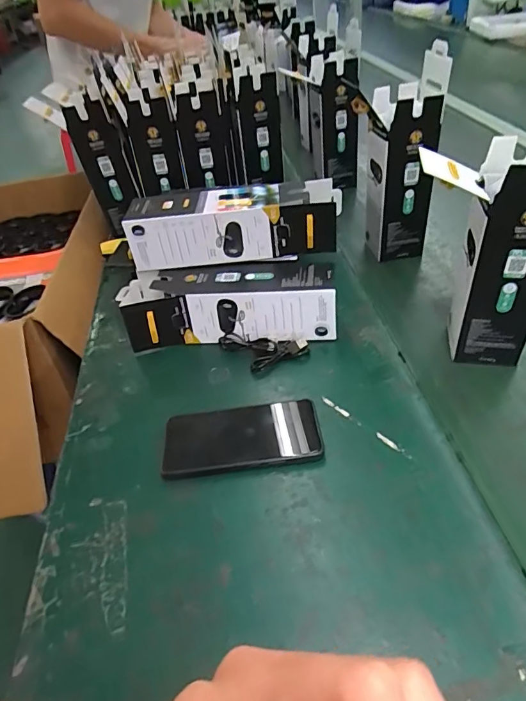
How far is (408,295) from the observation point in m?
0.700

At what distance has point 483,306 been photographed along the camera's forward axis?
508 millimetres

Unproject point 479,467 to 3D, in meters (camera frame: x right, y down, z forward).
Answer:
(0.206, 0.111, 0.441)

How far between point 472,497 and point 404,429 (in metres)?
0.091

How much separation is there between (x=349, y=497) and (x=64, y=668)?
10.48 inches

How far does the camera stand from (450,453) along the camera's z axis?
454 mm

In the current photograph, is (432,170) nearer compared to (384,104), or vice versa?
(432,170)

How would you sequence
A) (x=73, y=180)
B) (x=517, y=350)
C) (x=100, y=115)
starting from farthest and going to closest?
(x=73, y=180) → (x=100, y=115) → (x=517, y=350)

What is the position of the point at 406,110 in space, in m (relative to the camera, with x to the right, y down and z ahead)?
(0.190, -0.318, 0.616)

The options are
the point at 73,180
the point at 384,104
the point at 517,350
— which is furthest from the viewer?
the point at 73,180

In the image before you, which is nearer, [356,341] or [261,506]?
[261,506]

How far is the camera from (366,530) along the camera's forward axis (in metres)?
0.404

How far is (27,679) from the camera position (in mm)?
349

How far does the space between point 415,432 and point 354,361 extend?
0.120 m

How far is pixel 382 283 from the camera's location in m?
0.720

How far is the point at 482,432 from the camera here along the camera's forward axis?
47.6 cm

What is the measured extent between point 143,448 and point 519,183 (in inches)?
17.62

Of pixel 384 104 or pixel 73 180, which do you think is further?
pixel 73 180

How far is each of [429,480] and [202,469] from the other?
0.216m

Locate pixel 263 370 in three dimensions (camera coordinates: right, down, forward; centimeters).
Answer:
(0.0, 2.4, 56.4)

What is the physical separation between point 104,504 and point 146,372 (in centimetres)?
18.5

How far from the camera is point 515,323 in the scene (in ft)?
1.689

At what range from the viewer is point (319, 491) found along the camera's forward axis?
0.440 meters
